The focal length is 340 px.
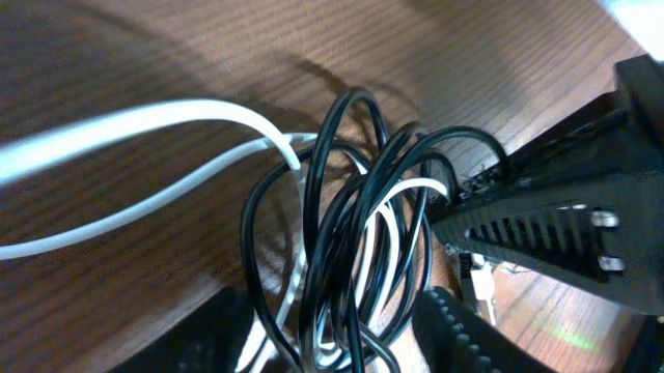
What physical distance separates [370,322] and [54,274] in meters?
0.101

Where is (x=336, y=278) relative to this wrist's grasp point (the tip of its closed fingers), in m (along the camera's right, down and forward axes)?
(0.002, -0.007, 0.004)

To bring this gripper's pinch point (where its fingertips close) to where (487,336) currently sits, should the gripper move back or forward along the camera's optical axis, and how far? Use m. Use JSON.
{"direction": "back", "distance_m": 0.030}

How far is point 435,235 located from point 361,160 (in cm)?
5.6

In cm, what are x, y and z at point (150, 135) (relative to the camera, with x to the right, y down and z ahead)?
(-5.5, -1.5, 10.0)

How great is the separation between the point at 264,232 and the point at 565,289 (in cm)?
21.9

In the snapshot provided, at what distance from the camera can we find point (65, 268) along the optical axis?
8.9 centimetres

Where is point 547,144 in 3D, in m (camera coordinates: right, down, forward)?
(0.076, -0.015, 0.119)

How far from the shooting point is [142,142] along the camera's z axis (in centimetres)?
9.9

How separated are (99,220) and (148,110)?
34 mm

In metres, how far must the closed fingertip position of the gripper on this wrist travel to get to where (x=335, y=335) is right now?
0.015

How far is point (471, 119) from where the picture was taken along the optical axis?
177 mm

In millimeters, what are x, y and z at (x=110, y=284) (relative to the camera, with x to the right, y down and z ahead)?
(-63, 28, 94)

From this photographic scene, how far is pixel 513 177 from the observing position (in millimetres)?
119

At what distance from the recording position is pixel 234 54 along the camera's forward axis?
113mm

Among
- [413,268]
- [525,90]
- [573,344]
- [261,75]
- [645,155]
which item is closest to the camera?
[645,155]

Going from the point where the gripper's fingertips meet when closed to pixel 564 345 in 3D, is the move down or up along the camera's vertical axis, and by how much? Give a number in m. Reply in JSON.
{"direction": "down", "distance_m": 0.074}

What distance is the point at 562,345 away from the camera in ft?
0.740

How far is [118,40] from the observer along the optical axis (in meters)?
0.095

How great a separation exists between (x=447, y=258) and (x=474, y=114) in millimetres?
77

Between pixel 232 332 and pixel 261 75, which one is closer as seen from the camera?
pixel 232 332

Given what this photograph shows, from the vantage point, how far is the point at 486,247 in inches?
5.37

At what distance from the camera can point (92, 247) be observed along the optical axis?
9.2cm

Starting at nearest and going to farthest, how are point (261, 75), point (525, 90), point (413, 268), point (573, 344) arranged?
point (261, 75), point (413, 268), point (525, 90), point (573, 344)

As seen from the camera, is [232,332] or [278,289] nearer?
[232,332]

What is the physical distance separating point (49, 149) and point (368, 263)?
10.9 centimetres
